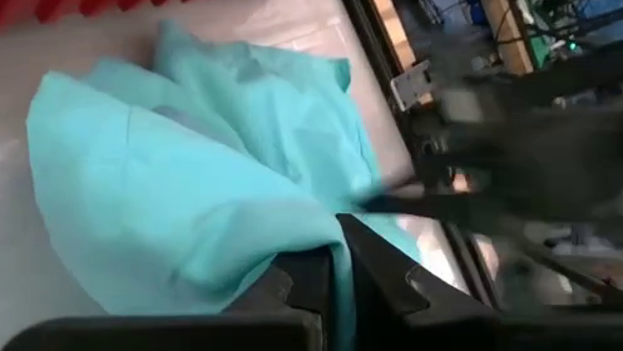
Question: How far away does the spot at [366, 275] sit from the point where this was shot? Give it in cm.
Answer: 7.4 centimetres.

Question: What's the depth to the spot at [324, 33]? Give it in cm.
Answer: 56.1 centimetres.

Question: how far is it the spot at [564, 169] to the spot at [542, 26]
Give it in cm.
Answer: 205.6 centimetres.

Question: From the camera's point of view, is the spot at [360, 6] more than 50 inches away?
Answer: No.

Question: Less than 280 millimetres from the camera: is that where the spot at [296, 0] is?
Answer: No.

